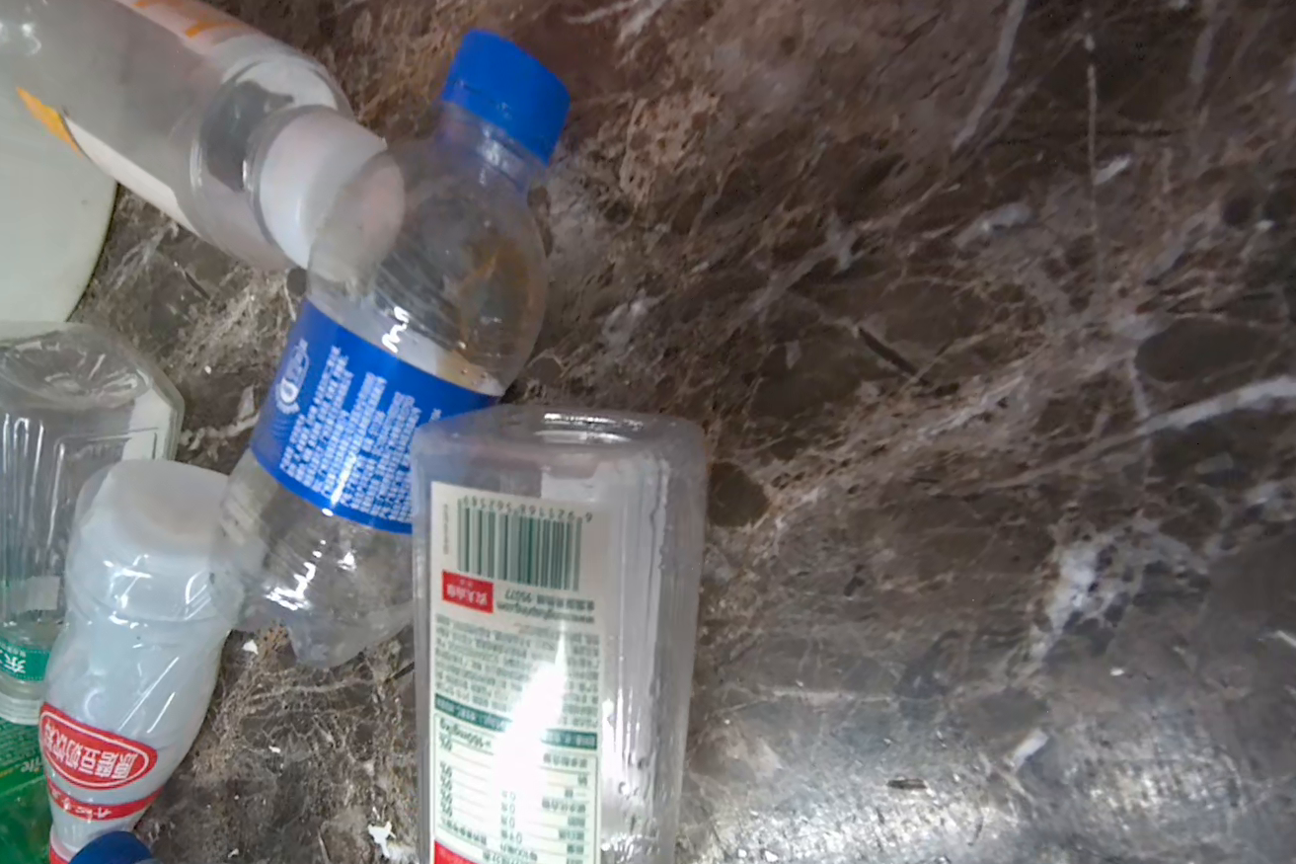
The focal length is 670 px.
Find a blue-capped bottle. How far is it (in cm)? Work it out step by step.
Position in the image: (423, 307)
Edges: (300, 313), (505, 387)
Apparent size = √((505 - 300)² + (387 - 313)²) = 218 px
Physical size ≈ 5.3 cm
Depth = focal length · physical size / apparent size = 670 · 5.3 / 218 = 16.3 cm
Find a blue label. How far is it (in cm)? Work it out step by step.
Position in the image: (351, 402)
Edges: (320, 508), (396, 358)
Apparent size = √((396 - 320)² + (508 - 358)²) = 168 px
Physical size ≈ 4.0 cm
Depth = focal length · physical size / apparent size = 670 · 4.0 / 168 = 16.0 cm
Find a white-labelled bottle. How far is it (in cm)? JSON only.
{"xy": [147, 620], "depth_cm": 20.9}
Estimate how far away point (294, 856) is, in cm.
27.2
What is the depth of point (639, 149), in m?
0.18
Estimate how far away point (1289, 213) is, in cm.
12.8
